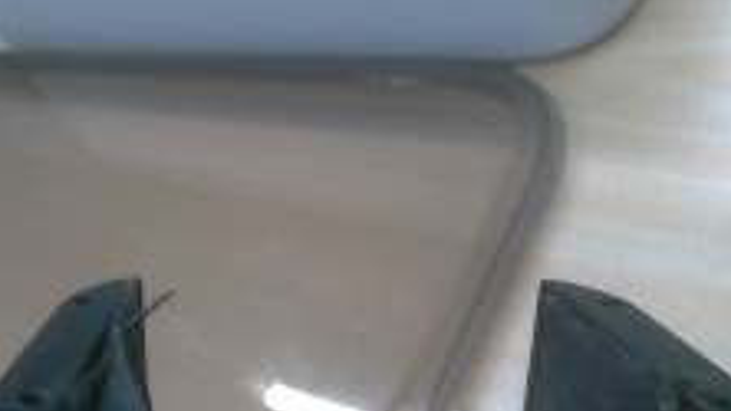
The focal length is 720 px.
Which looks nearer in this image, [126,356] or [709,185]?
[126,356]

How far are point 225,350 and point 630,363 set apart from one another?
12.2cm

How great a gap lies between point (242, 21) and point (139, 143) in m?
0.06

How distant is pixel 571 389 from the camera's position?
3.69 inches

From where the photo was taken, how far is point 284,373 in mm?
171

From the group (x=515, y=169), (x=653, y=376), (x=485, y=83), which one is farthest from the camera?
(x=485, y=83)

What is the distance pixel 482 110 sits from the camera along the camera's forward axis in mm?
209

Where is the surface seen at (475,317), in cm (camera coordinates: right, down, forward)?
(2.5, 2.6, 16.6)

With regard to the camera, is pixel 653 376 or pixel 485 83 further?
pixel 485 83

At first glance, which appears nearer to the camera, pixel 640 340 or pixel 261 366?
pixel 640 340

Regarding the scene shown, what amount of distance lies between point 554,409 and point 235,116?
172 mm

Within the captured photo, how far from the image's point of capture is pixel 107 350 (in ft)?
0.26

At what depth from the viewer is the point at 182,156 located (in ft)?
0.79

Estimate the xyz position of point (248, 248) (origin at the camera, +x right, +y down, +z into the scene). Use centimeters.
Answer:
(-3.4, 1.2, 20.3)

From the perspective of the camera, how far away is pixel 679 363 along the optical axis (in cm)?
7.9

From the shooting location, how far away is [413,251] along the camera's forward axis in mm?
184

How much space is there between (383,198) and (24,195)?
0.14 meters

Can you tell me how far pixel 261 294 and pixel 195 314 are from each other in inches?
0.79

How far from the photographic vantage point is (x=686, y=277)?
0.16 meters

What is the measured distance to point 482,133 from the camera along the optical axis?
0.20 m

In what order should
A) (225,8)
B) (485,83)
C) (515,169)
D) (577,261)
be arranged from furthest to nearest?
(225,8) > (485,83) > (515,169) > (577,261)

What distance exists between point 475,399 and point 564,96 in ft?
0.29

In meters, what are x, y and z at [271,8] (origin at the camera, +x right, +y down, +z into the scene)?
(-0.031, -0.064, 0.238)
